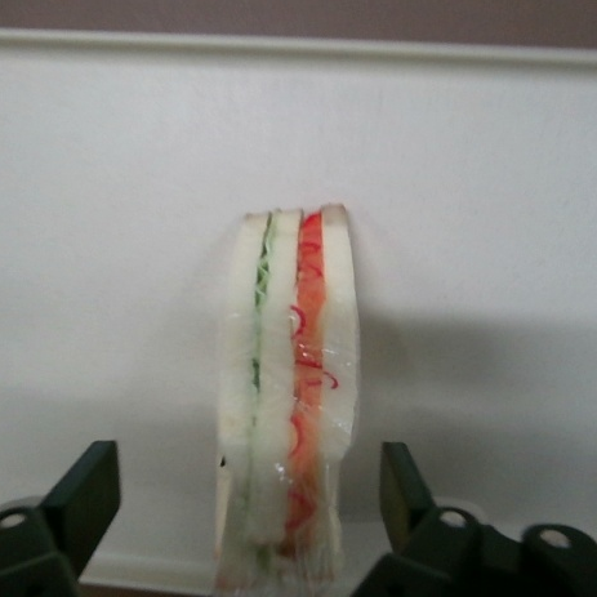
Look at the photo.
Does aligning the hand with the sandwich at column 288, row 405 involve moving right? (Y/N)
Y
